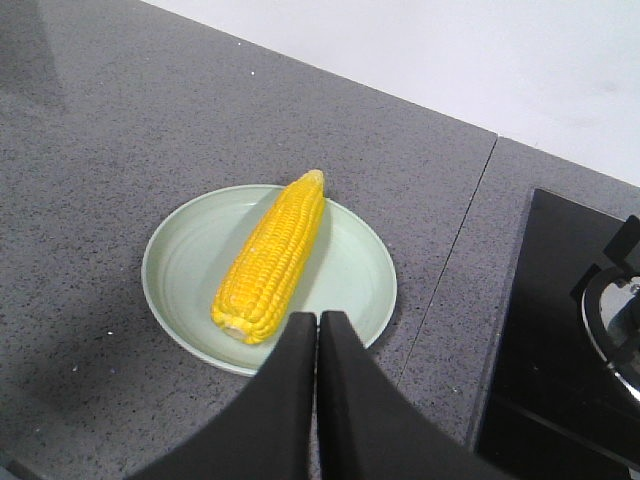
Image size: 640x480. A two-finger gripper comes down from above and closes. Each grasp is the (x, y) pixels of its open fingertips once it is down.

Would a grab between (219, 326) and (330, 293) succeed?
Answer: No

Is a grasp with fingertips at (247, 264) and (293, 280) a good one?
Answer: No

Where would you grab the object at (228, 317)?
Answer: [[241, 237], [322, 264]]

